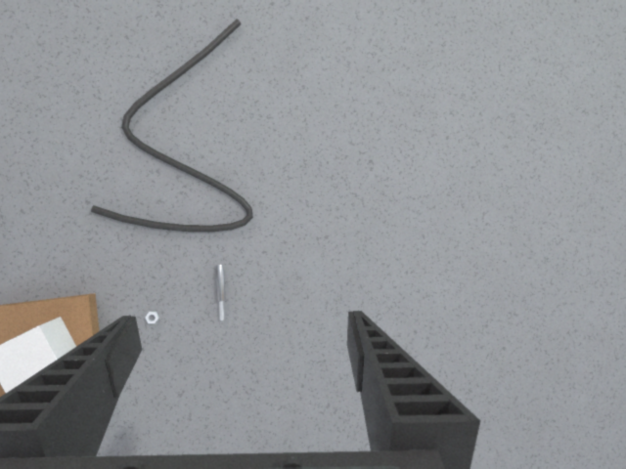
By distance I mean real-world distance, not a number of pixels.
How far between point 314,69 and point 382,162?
11.1cm

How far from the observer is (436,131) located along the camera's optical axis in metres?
0.425

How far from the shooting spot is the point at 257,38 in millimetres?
389

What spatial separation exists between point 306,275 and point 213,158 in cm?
13.9

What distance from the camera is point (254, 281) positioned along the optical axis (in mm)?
382

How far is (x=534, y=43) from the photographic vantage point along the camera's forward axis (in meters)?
0.451

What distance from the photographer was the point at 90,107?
35.6 centimetres

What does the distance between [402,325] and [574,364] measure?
0.638 feet

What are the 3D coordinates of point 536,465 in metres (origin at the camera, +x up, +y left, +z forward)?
(-0.236, -0.227, 0.437)

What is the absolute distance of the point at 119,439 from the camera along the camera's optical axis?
354 mm

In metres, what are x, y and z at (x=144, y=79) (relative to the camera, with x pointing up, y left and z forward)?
(0.140, 0.153, 0.366)

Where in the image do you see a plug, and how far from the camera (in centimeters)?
(220, 289), 36.7 centimeters

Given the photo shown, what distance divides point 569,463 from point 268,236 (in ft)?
1.281

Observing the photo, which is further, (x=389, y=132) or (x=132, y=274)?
(x=389, y=132)

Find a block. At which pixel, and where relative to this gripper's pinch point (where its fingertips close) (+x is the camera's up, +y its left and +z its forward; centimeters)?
[29,353], offset (-5.1, 17.9, 14.0)

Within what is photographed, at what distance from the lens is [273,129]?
0.390 m

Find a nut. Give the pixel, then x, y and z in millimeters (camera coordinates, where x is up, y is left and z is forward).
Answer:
(148, 319), at (-75, 146, 357)

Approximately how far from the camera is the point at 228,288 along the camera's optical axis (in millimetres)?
377

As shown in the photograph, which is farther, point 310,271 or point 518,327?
point 518,327
